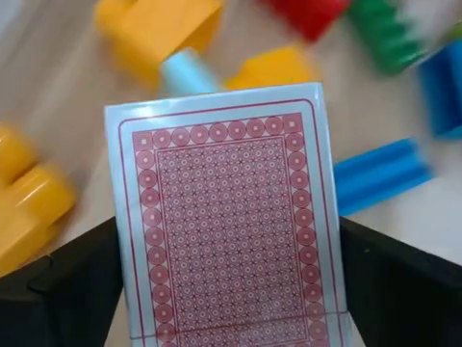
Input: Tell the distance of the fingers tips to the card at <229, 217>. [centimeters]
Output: 2.2
